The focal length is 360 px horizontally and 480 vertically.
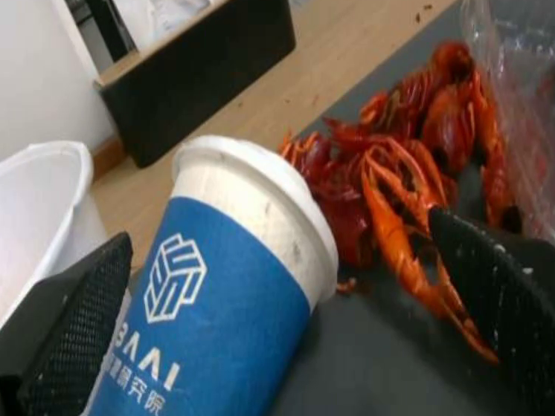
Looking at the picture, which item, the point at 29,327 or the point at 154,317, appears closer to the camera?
the point at 29,327

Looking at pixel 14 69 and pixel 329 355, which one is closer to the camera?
pixel 329 355

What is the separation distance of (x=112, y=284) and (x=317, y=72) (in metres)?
0.326

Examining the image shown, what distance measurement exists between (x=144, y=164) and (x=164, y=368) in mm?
292

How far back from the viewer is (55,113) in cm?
38.5

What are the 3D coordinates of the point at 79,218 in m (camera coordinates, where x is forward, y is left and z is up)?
(0.152, 0.087, -0.003)

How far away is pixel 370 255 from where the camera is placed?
0.670 feet

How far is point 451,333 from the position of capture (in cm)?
16.9

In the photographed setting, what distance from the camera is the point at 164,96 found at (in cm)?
37.2

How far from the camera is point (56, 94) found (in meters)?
0.380

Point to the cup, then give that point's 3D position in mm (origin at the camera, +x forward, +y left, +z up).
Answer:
(211, 316), at (131, 24, -30)

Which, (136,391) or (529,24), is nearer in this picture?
(136,391)

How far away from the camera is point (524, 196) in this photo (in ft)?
0.530

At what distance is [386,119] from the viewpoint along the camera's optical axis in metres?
0.254

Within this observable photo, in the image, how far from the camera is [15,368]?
66 mm

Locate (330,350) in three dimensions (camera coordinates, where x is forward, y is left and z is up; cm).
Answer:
(18.2, -2.6, -5.3)

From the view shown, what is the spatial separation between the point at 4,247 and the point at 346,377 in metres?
0.247

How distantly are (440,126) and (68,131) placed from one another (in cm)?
38.4
